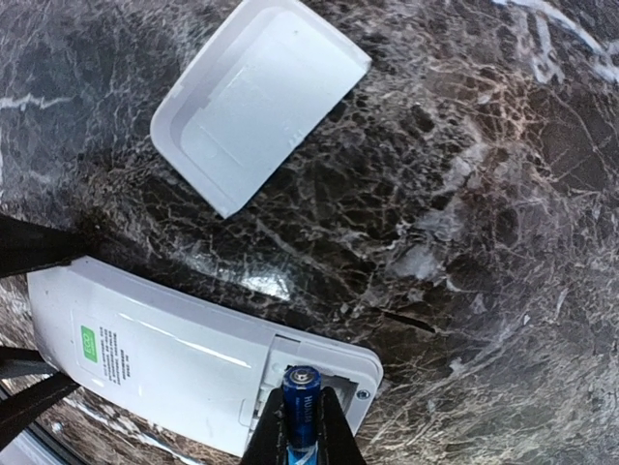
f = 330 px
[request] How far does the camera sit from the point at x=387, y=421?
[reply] The point at x=387, y=421 sits about 10.6 centimeters away.
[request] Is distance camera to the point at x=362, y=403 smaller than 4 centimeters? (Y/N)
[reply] N
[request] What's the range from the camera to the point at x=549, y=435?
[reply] It's about 9.5 centimeters away.
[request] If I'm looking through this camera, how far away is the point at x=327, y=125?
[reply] I'd estimate 8.6 centimeters.
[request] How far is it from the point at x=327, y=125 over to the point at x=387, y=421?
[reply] That's roughly 10.4 centimeters.
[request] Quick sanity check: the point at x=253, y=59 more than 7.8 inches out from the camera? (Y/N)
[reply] N
